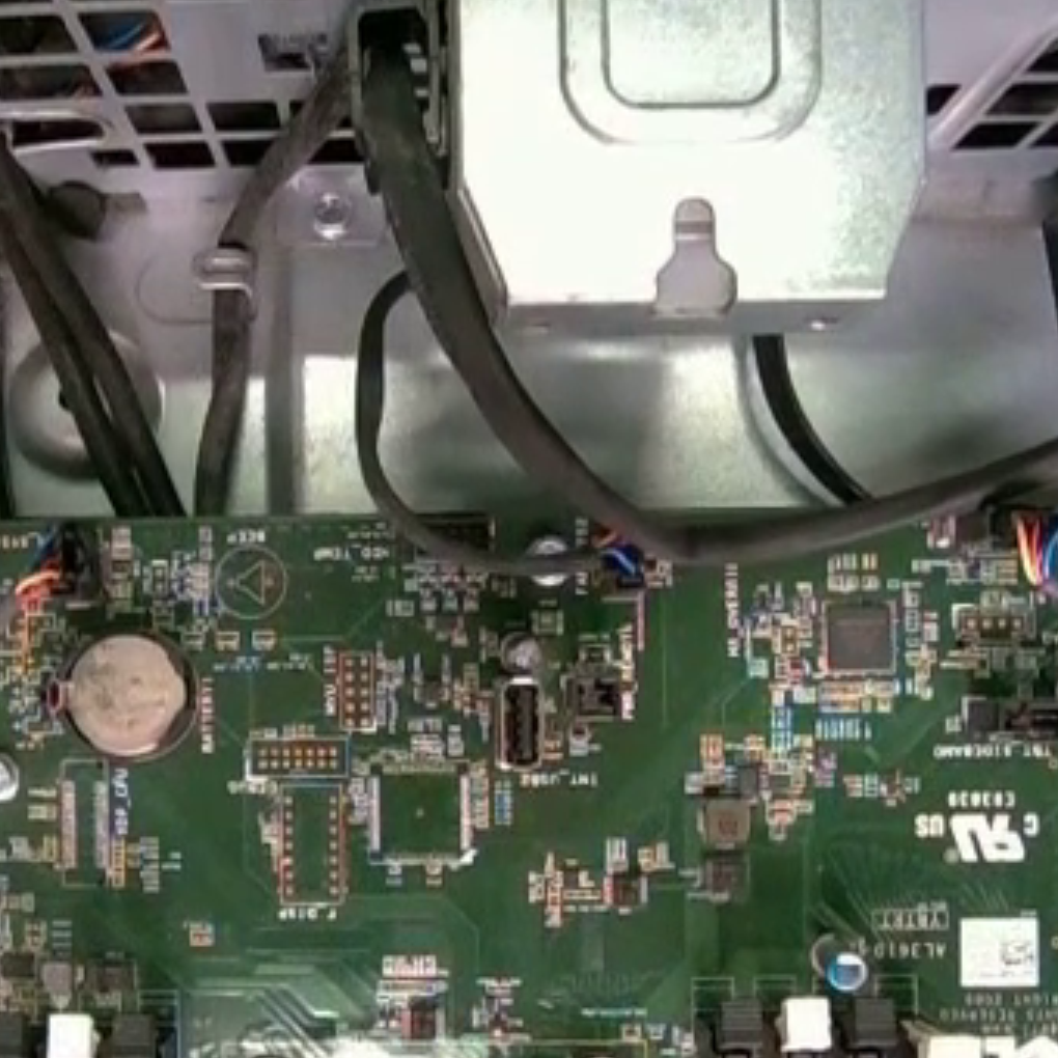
Q1. How wide does the hand have to open to take the round silver coin battery near (132, 695)? A rough figure will do.
A1. 22 mm.

Q2. What is the true 3D distance from the green circuit board near (421, 723) to the perforated grey metal drive cage near (166, 45)? A rough figure will do.
A2. 111 mm.

Q3. In terms of distance to the camera, which is greater: the perforated grey metal drive cage near (166, 45) or the green circuit board near (421, 723)?
A3. The green circuit board.

